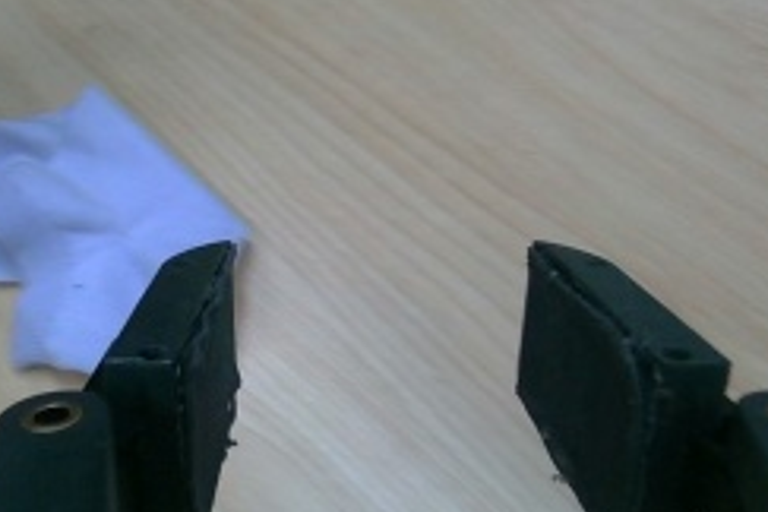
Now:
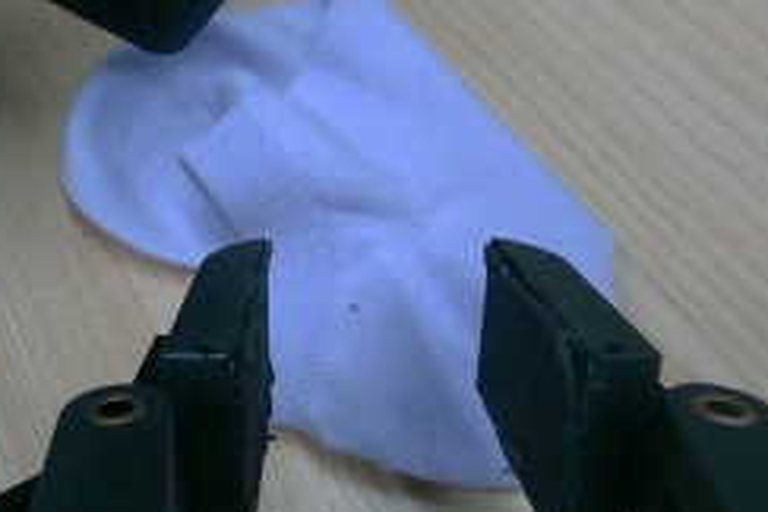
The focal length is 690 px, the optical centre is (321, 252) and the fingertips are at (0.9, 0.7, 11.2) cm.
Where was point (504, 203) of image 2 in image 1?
[178, 215]
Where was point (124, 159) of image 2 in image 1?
out of view
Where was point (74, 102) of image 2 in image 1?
out of view
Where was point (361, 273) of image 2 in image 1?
[85, 267]
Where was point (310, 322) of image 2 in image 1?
[53, 298]
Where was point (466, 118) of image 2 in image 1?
[159, 167]
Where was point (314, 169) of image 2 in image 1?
[54, 208]
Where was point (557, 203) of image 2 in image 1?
[211, 211]
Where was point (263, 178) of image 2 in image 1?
[20, 217]
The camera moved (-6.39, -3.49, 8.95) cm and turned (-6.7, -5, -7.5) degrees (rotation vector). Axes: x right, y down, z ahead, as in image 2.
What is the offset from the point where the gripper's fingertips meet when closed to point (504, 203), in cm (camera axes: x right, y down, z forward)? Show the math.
Match in image 1: (178, 215)
Lens distortion: small
With the camera's turn undone = (178, 215) rotated by (6.7, 5, 7.5) degrees = (249, 120)
Shift in x = 249 - 504 = -255 px
Pixels from centre = 249 - 321 = -72 px
Depth = (focal length · move right - pixels from centre · move ahead) / shift = (690 · (-6.39) - (-72) · 8.95) / (-255) = (-4409.1 - (-644.4)) / (-255) = -3764.7 / (-255) = 14.8 cm
Right of the camera = (x - centre x) · depth / focal length = (504 - 321) · 14.8 / 690 = 3.9 cm
Down from the camera = (y - centre y) · depth / focal length = (203 - 252) · 14.8 / 690 = -1.1 cm
From the fingertips = (right, down, depth) - fingertips = (3.9, -1.1, 14.8) - (0.9, 0.7, 11.2) = (3.0, -1.8, 3.6) cm
Between the fingers? no
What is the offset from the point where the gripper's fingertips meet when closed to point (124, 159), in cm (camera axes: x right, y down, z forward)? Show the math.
Match in image 1: out of view, so can't triangulate
Depth by eye ≈ 16.4 cm
Right of the camera = (x - centre x) · depth / focal length = (124 - 321) · 16.4 / 690 = -4.7 cm
Down from the camera = (y - centre y) · depth / focal length = (159 - 252) · 16.4 / 690 = -2.2 cm
From the fingertips = (right, down, depth) - fingertips = (-4.7, -2.2, 16.4) - (0.9, 0.7, 11.2) = (-5.6, -2.9, 5.2) cm
Between the fingers? no
